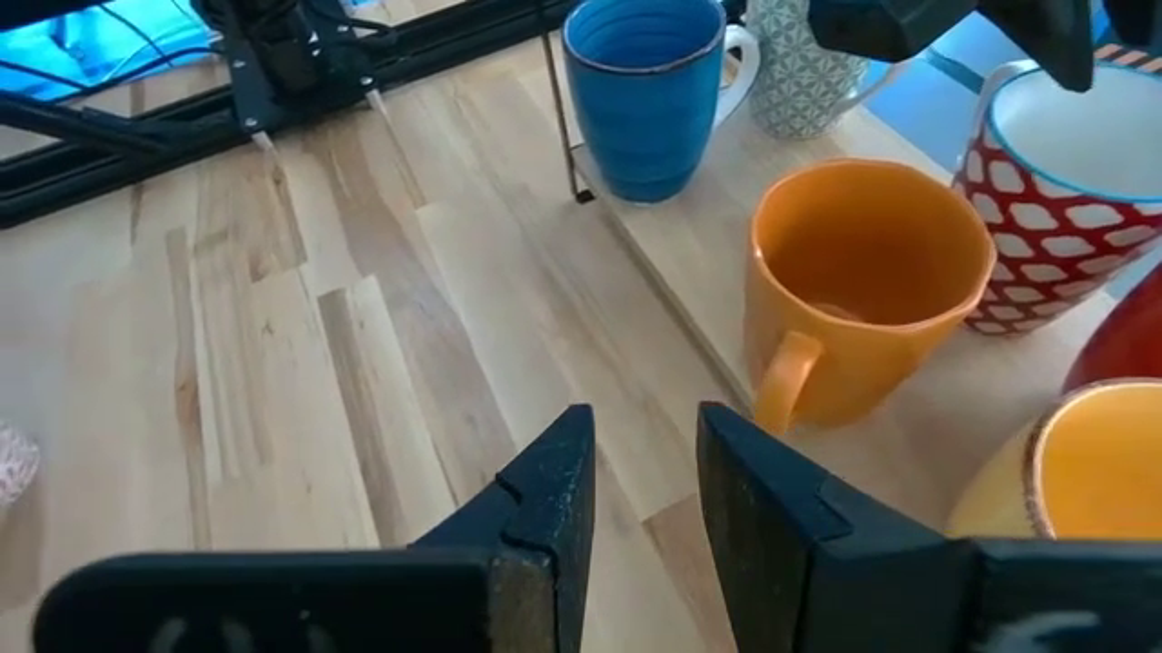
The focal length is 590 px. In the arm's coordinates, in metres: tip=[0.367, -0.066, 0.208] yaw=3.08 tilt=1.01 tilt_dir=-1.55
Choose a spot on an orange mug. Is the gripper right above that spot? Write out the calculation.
Orange mug: pixel (870, 287)
Going straight down, the gripper lands at: (669, 633)
Gap right in the picture: about 0.107 m
Gap up in the picture: about 0.136 m
Picture right, in the arm's axes = (cos(yaw), sin(yaw)) = (cos(3.08), sin(3.08)) = (-0.998, 0.062)
Picture up, in the arm's axes = (-sin(yaw), cos(yaw)) = (-0.062, -0.998)
Move = gap right * picture right + gap up * picture up = 0.107 * (-0.998, 0.062) + 0.136 * (-0.062, -0.998) = (-0.115, -0.129) m
Goal = tip + move = (0.367, -0.066) + (-0.115, -0.129) = (0.252, -0.195) m
Length of the move = sqrt((-0.115)^2 + (-0.129)^2) = 0.173 m
Lined up (within 0.02 m)? 0.173 >= 0.02, so no
